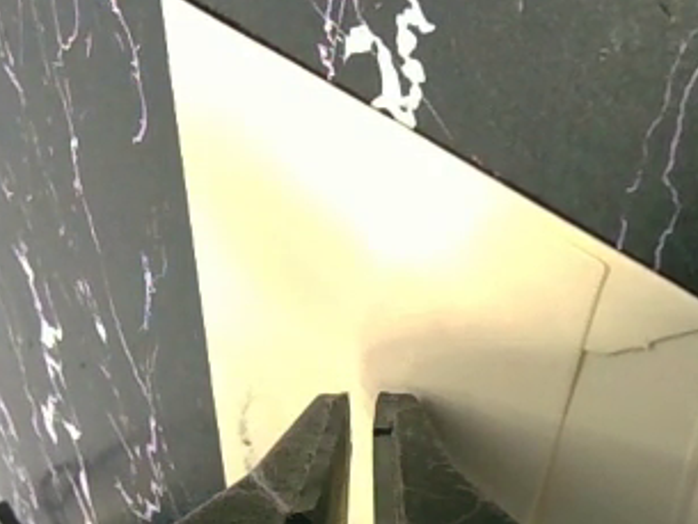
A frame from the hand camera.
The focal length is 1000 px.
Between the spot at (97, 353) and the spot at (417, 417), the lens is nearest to the spot at (417, 417).
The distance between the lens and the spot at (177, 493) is 27.8 cm.
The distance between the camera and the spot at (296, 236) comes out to 16.1 cm.
